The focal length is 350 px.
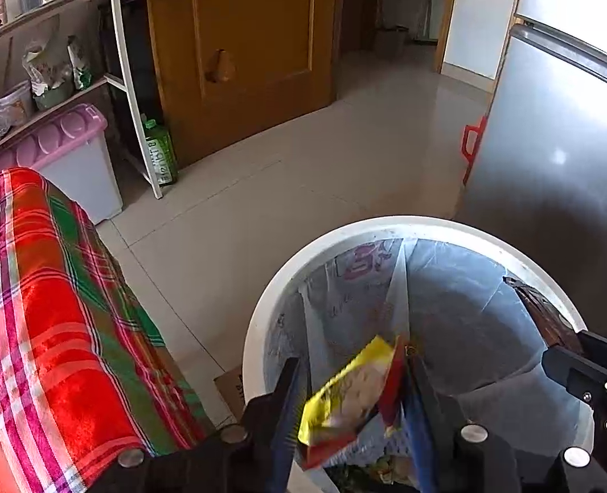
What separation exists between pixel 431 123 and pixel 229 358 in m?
1.359

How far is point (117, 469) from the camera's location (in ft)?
0.195

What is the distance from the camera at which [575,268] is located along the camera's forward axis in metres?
0.491

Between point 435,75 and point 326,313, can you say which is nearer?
point 326,313

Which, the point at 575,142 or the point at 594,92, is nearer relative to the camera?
the point at 594,92

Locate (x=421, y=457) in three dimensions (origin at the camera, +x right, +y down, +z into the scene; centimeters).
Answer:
(2.8, 5.2, 7.2)

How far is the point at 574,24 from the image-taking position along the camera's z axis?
31.5 centimetres

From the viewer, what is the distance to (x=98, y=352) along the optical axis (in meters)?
0.173

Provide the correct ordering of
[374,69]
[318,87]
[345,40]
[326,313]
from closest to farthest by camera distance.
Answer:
[326,313] < [318,87] < [374,69] < [345,40]

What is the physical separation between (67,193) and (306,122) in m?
0.972

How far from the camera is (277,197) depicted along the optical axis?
3.510ft

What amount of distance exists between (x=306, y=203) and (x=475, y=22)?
1787 millimetres

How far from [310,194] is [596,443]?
1037 millimetres

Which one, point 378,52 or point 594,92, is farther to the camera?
point 378,52

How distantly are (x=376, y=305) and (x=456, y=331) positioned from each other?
8.7cm

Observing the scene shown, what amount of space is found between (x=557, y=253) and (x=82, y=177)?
116.7 cm

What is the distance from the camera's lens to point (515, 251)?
24.2 centimetres

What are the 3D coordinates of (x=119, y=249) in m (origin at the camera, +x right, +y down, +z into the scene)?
(-0.538, -0.001, 0.922)

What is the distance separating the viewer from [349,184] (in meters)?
1.124

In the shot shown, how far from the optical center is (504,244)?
248 mm

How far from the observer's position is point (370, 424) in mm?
94

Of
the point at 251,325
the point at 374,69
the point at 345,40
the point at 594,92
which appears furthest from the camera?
the point at 345,40

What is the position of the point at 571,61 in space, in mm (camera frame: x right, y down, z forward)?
(375, -288, 348)
